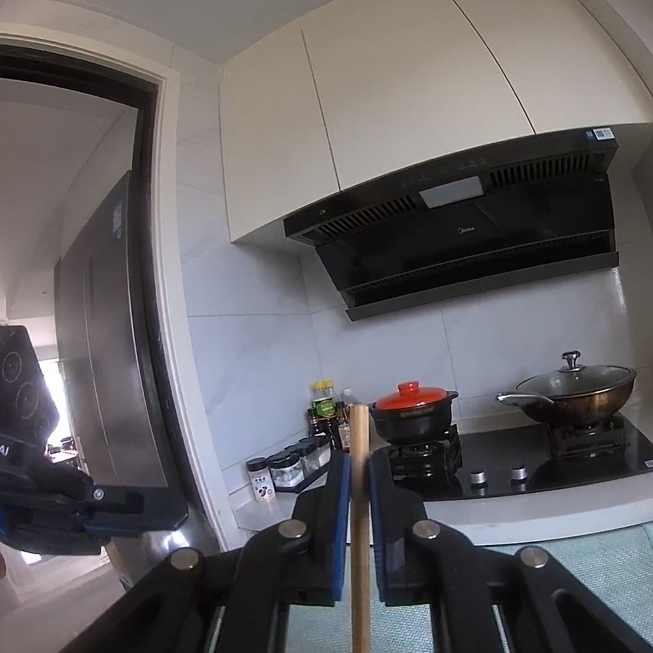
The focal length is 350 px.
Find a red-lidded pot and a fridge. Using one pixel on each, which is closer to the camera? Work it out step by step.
Red-lidded pot: pixel (411, 411), depth ~ 82.9 cm
Fridge: pixel (100, 360), depth ~ 96.7 cm
Compare the depths: 82.9 < 96.7
Closer: red-lidded pot
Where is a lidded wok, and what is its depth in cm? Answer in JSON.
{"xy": [573, 394], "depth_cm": 60.9}
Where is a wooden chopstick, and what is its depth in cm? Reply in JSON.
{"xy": [360, 576], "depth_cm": 11.1}
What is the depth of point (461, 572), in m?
0.063
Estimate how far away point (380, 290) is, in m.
1.084
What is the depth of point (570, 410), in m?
0.622
